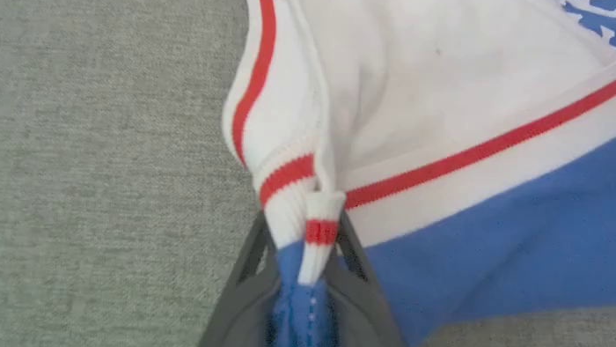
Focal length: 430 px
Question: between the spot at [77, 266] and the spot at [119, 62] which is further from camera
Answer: the spot at [119, 62]

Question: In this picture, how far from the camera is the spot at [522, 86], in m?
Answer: 0.148 m

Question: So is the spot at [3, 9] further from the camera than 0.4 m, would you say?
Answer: no

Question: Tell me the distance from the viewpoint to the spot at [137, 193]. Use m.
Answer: 0.128 m

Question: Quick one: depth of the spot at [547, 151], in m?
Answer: 0.139 m

